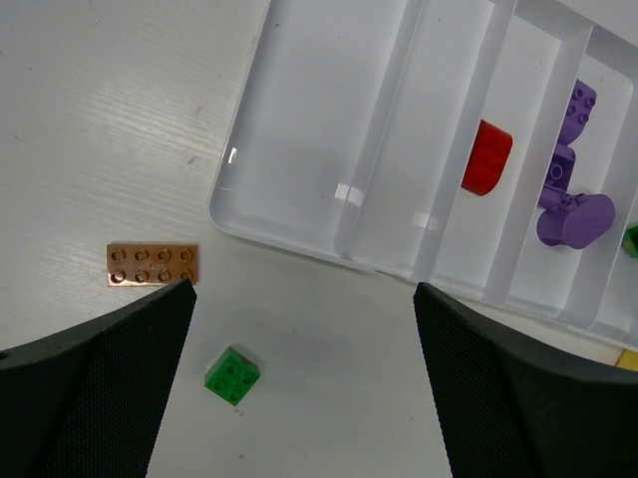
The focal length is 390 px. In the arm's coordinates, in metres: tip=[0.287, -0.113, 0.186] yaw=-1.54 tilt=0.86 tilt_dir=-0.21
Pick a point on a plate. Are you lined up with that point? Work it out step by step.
Plate: pixel (153, 263)
Going straight down, the gripper lands at: (255, 251)
Gap right in the picture: about -0.078 m
Gap up in the picture: about -0.008 m
Picture right, in the arm's axes = (cos(yaw), sin(yaw)) = (cos(-1.54), sin(-1.54)) = (0.031, -1.000)
Picture up, in the arm's axes = (-sin(yaw), cos(yaw)) = (1.000, 0.031)
Move = gap right * picture right + gap up * picture up = -0.078 * (0.031, -1.000) + (-0.008) * (1.000, 0.031) = (-0.010, 0.078) m
New position = tip + move = (0.287, -0.113) + (-0.010, 0.078) = (0.277, -0.035) m
Distance to move = sqrt((-0.010)^2 + 0.078^2) = 0.079 m
Lined up (within 0.02 m)? 0.079 >= 0.02, so no
